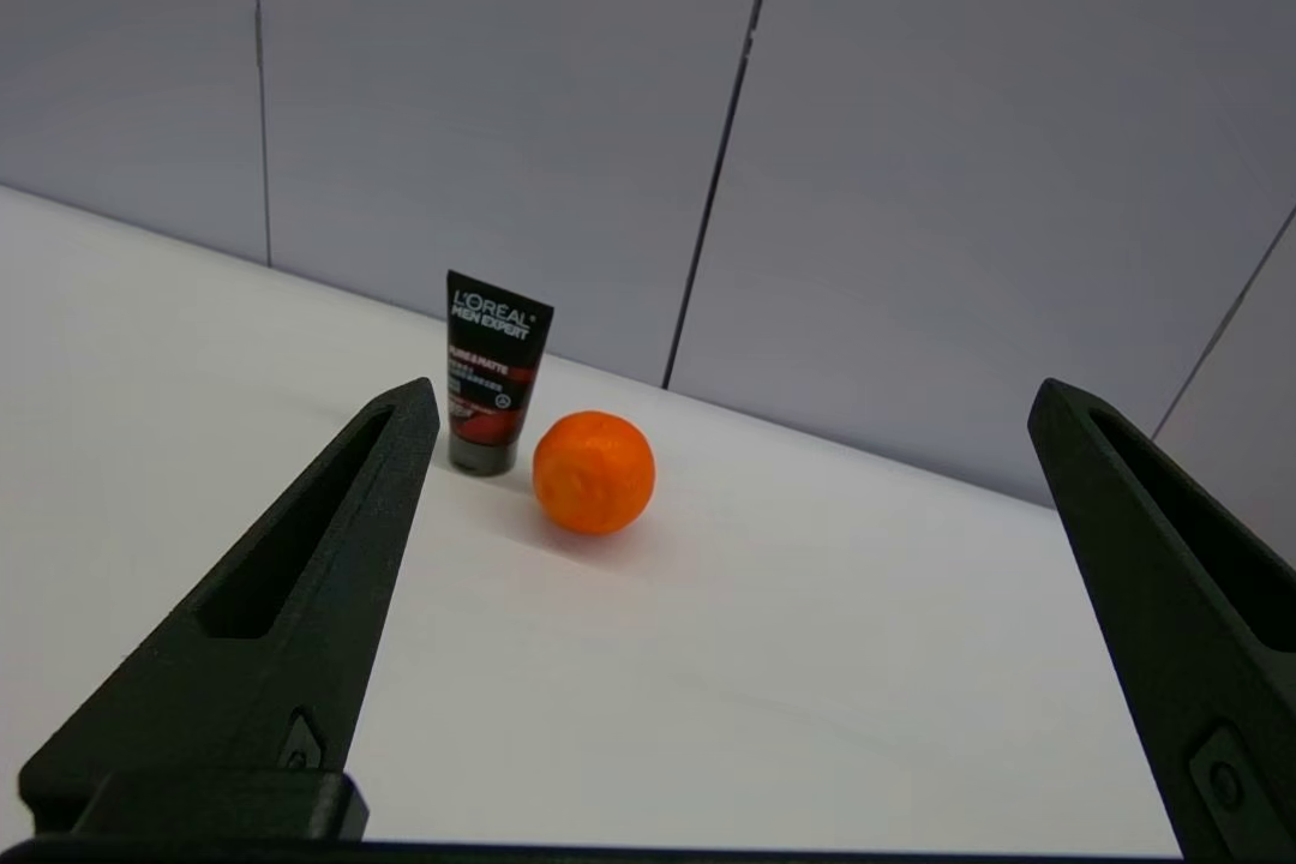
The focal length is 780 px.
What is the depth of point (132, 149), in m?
0.69
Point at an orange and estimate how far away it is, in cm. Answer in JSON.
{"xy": [595, 469], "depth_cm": 43.9}
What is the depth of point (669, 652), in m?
0.42
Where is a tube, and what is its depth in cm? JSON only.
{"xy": [499, 322], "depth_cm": 45.6}
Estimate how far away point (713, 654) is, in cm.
42.4
